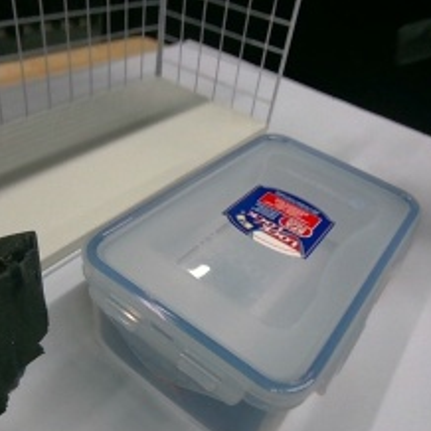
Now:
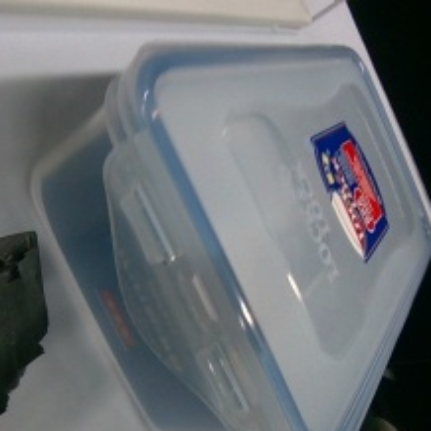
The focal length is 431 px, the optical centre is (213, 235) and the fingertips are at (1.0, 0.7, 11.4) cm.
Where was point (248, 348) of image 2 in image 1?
[200, 347]
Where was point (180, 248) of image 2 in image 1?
[138, 314]
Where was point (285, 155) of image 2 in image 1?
[201, 233]
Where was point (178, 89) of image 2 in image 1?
[116, 243]
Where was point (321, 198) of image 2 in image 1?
[240, 242]
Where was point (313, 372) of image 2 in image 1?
[265, 343]
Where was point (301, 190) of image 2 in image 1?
[219, 247]
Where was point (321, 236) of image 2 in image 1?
[246, 263]
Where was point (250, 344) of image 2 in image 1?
[199, 344]
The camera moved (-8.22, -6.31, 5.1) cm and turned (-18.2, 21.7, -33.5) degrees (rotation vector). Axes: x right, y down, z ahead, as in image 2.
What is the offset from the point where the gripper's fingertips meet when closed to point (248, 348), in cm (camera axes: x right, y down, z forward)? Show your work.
In image 1: (200, 347)
Lens distortion: small
With the camera's turn undone = (200, 347) rotated by (18.2, -21.7, 33.5) degrees = (11, 140)
Parallax in x = 11 − 248 = -237 px
Pixels from centre = 11 − 213 = -202 px
Depth = (focal length × move right − pixels from centre × move ahead) ÷ parallax = (431 × (-8.22) − (-202) × 5.1) ÷ (-237) = (-3542.82 − (-1030.2)) ÷ (-237) = -2512.62 ÷ (-237) = 10.6 cm
Right of the camera = (x − centre x) × depth ÷ focal length = (248 − 213) × 10.6 ÷ 431 = 0.9 cm
Down from the camera = (y − centre y) × depth ÷ focal length = (348 − 235) × 10.6 ÷ 431 = 2.8 cm
Offset = (right, down, depth) − fingertips = (0.9, 2.8, 10.6) − (1.0, 0.7, 11.4) = (-0.1, 2.1, -0.8) cm
Would the fingertips close on that exact spot? maybe
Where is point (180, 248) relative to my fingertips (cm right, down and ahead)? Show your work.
In image 1: (138, 314)
Lens distortion: small
With the camera's turn undone = (138, 314) rotated by (18.2, -21.7, 33.5) degrees = (-41, 66)
Parallax in x = -41 − 180 = -221 px
Pixels from centre = -41 − 213 = -254 px
Depth = (focal length × move right − pixels from centre × move ahead) ÷ parallax = (431 × (-8.22) − (-254) × 5.1) ÷ (-221) = (-3542.82 − (-1295.4)) ÷ (-221) = -2247.42 ÷ (-221) = 10.2 cm
Right of the camera = (x − centre x) × depth ÷ focal length = (180 − 213) × 10.2 ÷ 431 = -0.8 cm
Down from the camera = (y − centre y) × depth ÷ focal length = (248 − 235) × 10.2 ÷ 431 = 0.3 cm
Offset = (right, down, depth) − fingertips = (-0.8, 0.3, 10.2) − (1.0, 0.7, 11.4) = (-1.8, -0.4, -1.2) cm
Would the fingertips close on that exact spot? yes
